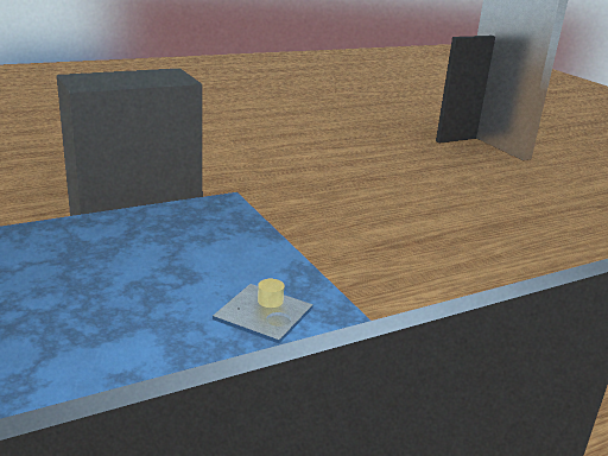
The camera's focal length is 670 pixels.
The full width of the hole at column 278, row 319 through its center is 4.3cm.
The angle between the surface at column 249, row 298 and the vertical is 90°.
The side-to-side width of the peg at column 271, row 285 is 4.7cm.
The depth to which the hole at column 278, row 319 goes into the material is 0.6cm.
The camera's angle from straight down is 64°.
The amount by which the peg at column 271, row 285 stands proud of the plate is 3.2cm.
